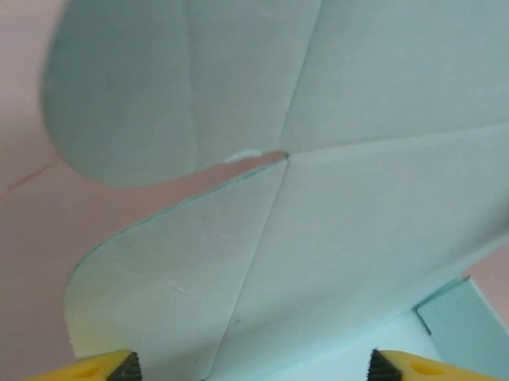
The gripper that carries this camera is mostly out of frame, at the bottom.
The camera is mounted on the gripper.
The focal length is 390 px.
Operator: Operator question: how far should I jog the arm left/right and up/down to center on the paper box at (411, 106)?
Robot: right 31 millimetres and up 60 millimetres
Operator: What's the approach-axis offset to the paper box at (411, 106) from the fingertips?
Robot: around 10 millimetres
